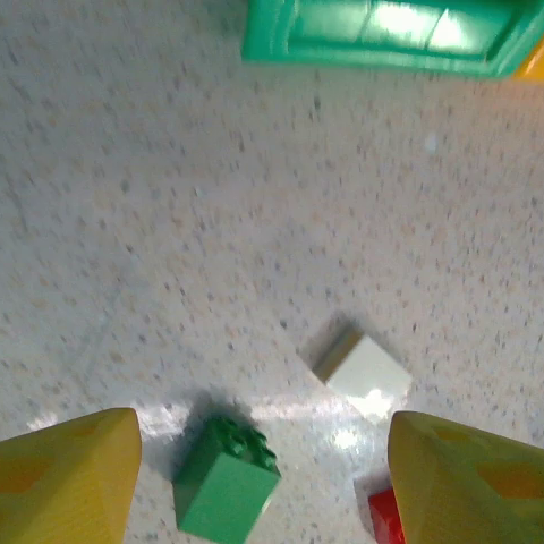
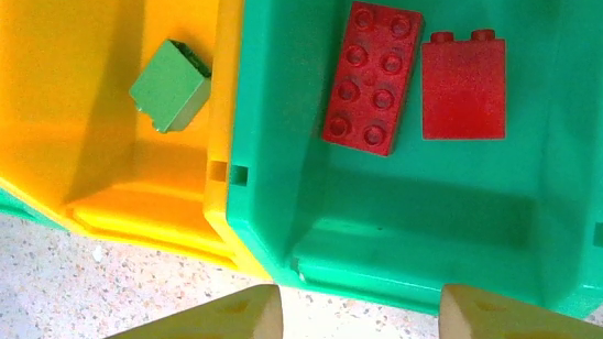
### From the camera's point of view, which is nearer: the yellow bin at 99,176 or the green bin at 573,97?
green bin

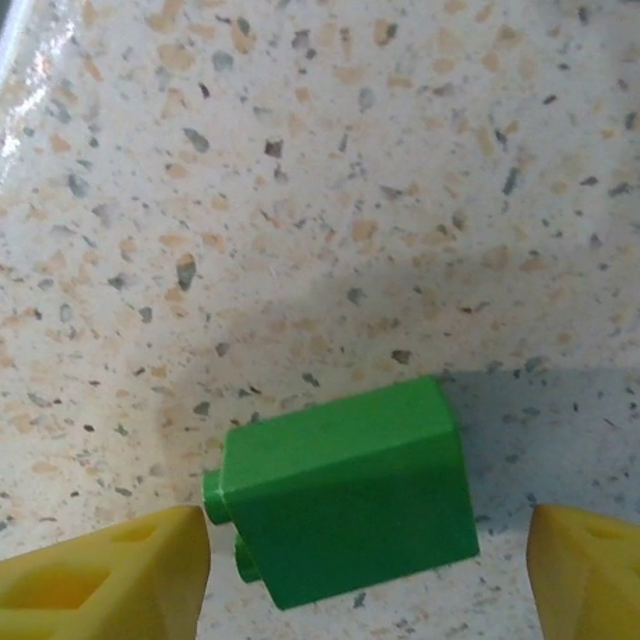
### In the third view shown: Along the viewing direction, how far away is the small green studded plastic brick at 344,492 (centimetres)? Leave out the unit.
8.7

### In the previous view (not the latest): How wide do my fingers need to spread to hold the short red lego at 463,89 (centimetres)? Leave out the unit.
3.1

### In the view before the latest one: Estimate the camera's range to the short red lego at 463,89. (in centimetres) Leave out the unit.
16.7

